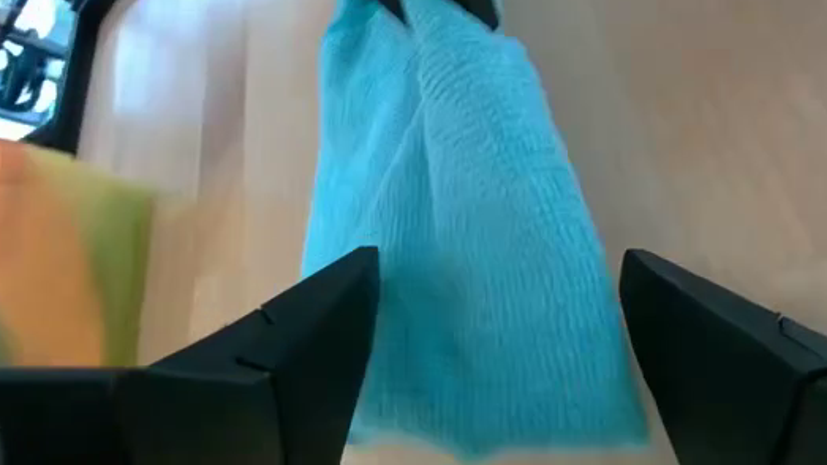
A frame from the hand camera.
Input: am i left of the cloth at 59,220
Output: no
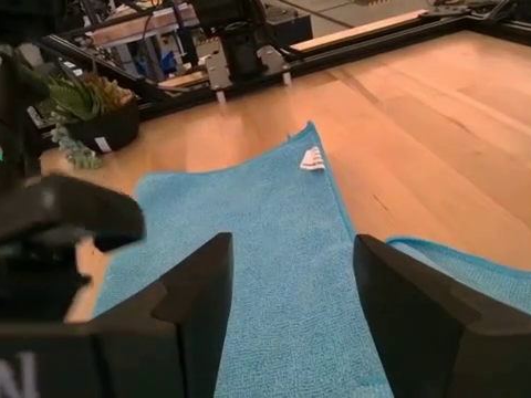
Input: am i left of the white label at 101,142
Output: no
